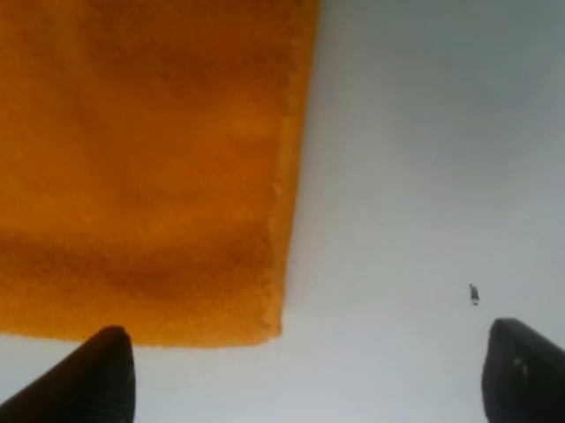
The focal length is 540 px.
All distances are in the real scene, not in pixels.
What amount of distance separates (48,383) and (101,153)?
4.01 inches

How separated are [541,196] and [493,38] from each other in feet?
0.163

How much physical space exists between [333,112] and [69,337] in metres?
0.118

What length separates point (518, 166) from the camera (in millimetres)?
163

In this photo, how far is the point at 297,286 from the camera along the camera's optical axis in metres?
0.178

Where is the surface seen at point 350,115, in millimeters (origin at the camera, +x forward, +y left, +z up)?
(162, -21, 28)

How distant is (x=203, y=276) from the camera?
17.7 centimetres

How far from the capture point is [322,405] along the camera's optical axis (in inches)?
7.30

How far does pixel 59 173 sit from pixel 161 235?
0.129ft

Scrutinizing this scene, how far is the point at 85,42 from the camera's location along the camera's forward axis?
0.165 metres

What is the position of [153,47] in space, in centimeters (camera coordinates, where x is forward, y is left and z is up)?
(16.3, 3.9, 4.9)

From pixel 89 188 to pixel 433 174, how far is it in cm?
11.0

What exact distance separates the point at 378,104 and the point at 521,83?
1.62 inches

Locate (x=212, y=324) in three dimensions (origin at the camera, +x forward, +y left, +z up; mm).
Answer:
(179, 23, -38)

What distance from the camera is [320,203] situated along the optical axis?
0.170 metres

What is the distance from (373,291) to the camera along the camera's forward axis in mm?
174

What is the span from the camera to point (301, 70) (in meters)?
0.161

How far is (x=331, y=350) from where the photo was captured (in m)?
0.180
